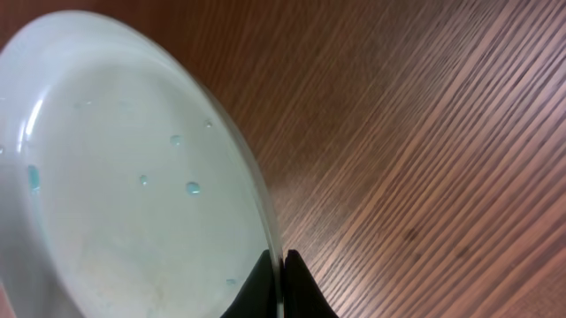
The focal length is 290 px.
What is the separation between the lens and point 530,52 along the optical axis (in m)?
0.161

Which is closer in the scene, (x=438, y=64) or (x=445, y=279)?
(x=438, y=64)

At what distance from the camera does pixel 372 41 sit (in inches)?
6.46

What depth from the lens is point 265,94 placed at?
7.01 inches

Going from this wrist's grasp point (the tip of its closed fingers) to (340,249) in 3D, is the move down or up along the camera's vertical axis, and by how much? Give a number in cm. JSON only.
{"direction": "down", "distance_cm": 3.3}

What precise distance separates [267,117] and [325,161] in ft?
0.155

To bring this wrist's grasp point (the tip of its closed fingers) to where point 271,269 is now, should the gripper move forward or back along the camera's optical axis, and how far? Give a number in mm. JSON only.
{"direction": "back", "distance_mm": 18}

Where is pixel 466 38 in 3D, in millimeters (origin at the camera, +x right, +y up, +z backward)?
(105, 68, -161)

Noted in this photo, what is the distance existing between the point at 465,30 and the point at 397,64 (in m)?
0.040

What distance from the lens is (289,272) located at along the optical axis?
7.6cm

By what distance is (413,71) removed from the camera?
168 mm

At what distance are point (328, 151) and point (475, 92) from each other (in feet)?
0.307

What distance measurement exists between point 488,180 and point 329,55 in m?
0.133

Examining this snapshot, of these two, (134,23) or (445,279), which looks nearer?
(134,23)

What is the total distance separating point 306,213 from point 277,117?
2.82 inches

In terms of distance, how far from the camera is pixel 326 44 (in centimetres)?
16.6

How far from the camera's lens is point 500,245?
0.661ft

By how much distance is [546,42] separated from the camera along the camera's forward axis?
15.9 centimetres

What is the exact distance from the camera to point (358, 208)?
0.199 m

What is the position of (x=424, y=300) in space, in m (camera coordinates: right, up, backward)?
(0.113, -0.112, -0.222)

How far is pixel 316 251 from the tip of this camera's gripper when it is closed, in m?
0.127

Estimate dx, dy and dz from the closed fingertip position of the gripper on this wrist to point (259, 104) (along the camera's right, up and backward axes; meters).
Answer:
(-0.013, 0.068, -0.086)

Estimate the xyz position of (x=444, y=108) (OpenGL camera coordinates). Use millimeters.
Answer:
(100, 30, -174)

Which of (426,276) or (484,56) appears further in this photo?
(426,276)

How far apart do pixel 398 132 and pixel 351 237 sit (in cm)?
8.2
